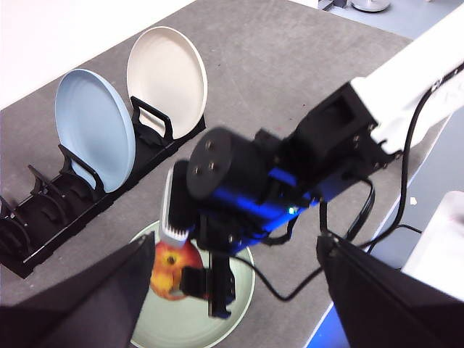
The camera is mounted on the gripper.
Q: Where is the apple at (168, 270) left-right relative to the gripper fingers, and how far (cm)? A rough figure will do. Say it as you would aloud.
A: Six centimetres to the left
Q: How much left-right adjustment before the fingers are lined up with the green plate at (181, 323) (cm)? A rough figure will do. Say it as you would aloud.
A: Seven centimetres to the left
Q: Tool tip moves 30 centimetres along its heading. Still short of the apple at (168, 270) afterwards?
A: No
